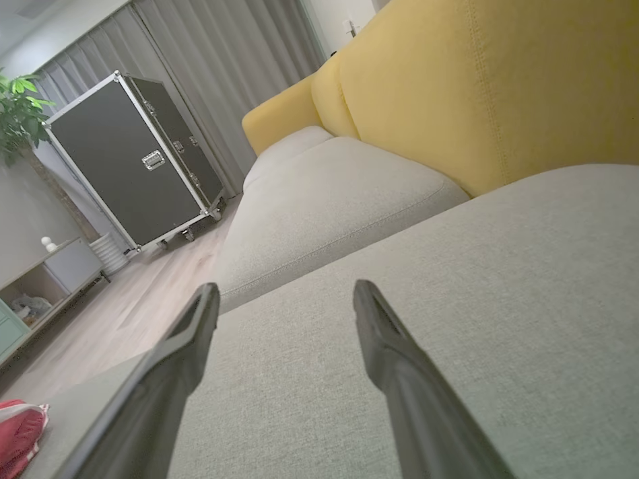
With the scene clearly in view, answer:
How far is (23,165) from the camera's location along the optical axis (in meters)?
2.77

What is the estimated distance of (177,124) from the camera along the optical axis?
289.7cm

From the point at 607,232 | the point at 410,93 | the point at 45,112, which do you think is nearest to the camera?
the point at 607,232

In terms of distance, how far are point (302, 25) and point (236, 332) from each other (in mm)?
3521

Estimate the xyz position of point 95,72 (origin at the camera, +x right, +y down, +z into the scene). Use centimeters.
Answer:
(-217.7, -163.3, 309.8)

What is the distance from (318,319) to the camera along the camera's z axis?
0.35 m

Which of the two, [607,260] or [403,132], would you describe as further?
[403,132]

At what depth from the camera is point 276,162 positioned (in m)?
1.76

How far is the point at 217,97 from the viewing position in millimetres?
3320

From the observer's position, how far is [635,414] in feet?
0.57

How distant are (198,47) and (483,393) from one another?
12.253ft

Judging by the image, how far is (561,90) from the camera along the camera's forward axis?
1.720 ft

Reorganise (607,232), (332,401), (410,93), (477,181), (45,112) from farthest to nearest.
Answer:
(45,112), (410,93), (477,181), (607,232), (332,401)

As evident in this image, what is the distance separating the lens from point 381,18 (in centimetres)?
85.2

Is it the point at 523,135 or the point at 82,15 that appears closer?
the point at 523,135

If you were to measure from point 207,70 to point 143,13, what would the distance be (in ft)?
2.43

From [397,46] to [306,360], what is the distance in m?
0.69

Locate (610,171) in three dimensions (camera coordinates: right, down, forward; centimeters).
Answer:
(32.8, -7.7, 40.9)

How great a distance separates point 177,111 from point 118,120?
2.845 ft

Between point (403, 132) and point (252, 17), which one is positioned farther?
point (252, 17)

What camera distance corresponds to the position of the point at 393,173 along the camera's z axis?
770 millimetres

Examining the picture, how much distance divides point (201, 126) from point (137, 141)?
1.12m

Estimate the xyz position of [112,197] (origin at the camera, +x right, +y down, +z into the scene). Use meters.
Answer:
(-1.625, -0.336, 2.472)
